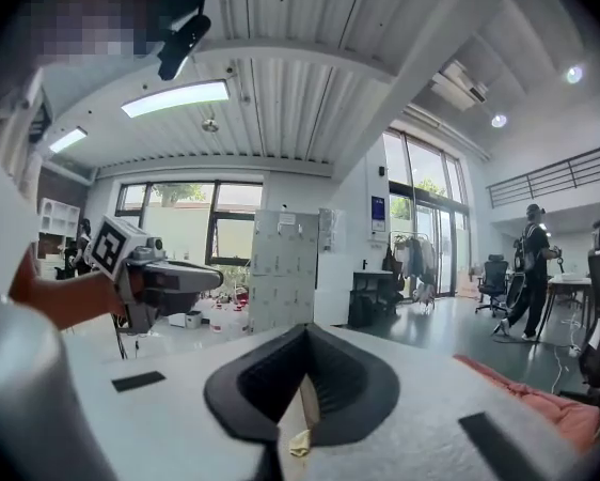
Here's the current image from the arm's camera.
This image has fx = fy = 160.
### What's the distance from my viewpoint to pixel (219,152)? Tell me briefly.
The distance between the lens and pixel (219,152) is 2.5 m.

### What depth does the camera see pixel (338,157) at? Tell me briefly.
The camera sees pixel (338,157) at a depth of 2.4 m.

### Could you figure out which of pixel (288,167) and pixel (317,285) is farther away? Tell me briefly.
Comparing pixel (317,285) and pixel (288,167), the more distant object is pixel (288,167).

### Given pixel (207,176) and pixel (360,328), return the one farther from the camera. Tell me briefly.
Out of pixel (207,176) and pixel (360,328), the one further from the camera is pixel (207,176).

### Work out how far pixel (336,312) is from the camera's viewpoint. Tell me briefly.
Relative to the camera, pixel (336,312) sits at a depth of 2.1 m.

